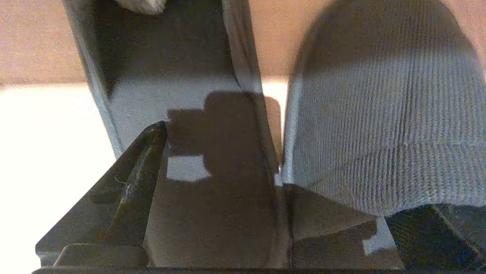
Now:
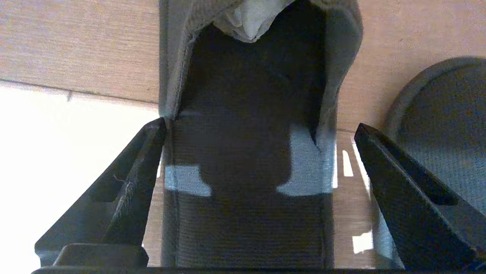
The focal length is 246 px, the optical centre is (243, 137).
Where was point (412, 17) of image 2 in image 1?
out of view
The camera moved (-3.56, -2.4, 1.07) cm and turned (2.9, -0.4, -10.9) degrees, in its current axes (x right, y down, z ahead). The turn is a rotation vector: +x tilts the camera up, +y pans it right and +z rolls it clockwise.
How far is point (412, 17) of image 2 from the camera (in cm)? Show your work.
Match in image 1: out of view, so can't triangulate
Depth by eye: about 17.9 cm
